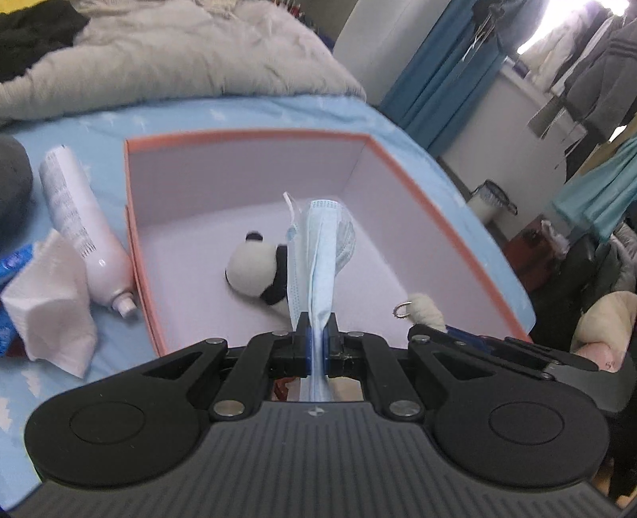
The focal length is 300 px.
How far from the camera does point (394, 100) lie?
209.9 cm

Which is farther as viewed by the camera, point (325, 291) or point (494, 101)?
point (494, 101)

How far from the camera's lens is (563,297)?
1093 mm

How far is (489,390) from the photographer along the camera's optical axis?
6.0cm

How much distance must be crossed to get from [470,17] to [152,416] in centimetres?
237.0

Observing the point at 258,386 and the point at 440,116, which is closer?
the point at 258,386

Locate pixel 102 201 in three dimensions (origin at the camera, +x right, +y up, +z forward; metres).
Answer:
(-0.258, 0.059, 0.284)

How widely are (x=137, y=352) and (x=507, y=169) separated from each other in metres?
2.245

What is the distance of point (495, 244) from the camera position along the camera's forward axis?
2.008 ft

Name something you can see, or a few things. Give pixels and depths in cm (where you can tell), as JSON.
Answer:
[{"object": "crumpled tissue", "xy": [52, 307]}, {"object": "open orange-rimmed box", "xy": [247, 135], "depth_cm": 28.0}, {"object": "folded blue face mask", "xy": [319, 246]}, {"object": "white bottle", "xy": [76, 218], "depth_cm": 21.1}, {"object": "bed", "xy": [247, 111], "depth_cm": 49.8}]

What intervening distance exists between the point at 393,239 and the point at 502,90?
2.015 m

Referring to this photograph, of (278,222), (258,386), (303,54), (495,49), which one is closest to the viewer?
(258,386)

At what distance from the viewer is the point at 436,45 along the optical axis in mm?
1690

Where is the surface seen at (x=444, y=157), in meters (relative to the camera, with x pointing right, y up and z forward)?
(0.989, 0.738, 2.129)

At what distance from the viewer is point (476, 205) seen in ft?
5.928

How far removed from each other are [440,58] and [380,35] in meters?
0.525

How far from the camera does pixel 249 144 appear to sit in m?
0.287

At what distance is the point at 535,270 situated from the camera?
128.4cm
